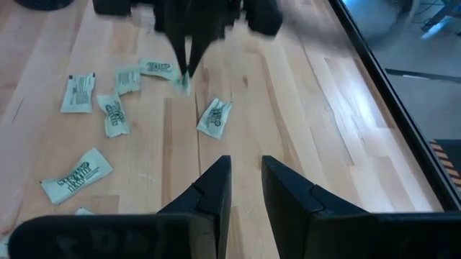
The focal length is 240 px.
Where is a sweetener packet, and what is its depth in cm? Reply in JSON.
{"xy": [127, 74], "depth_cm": 33.0}
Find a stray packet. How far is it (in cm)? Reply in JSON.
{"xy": [91, 168], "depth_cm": 25.6}
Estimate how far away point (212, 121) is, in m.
0.32
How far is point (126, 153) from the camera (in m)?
0.28
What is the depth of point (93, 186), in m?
0.25
